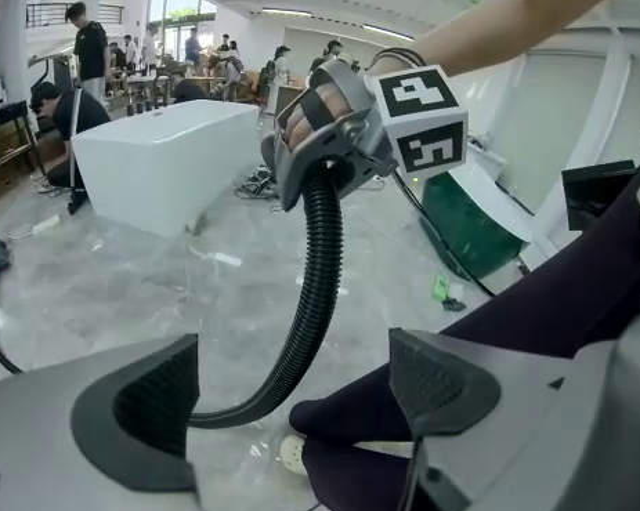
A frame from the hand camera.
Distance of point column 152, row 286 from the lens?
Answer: 0.824 meters
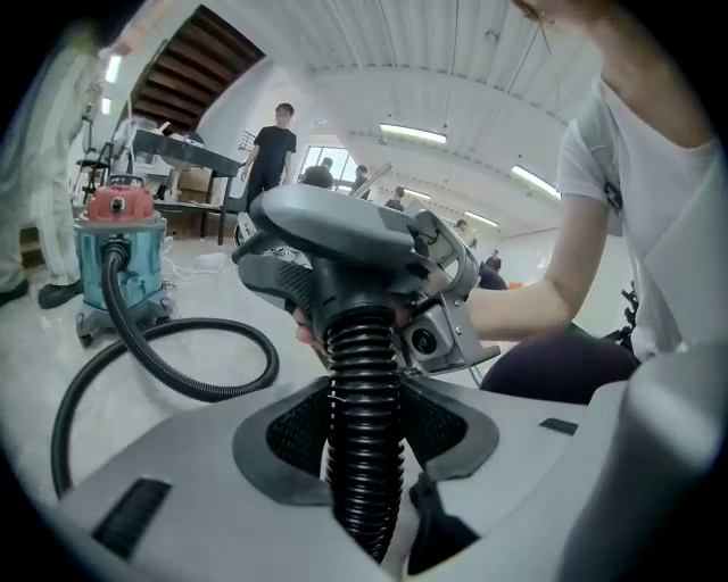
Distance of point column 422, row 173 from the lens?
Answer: 4.159 meters
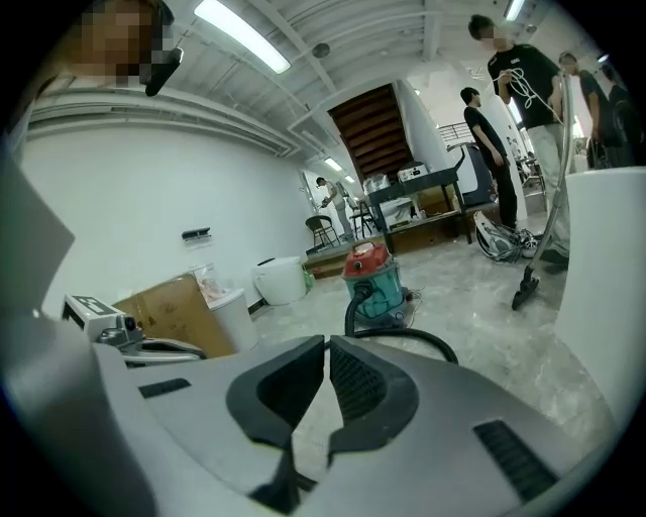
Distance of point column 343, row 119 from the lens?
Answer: 2.326 meters
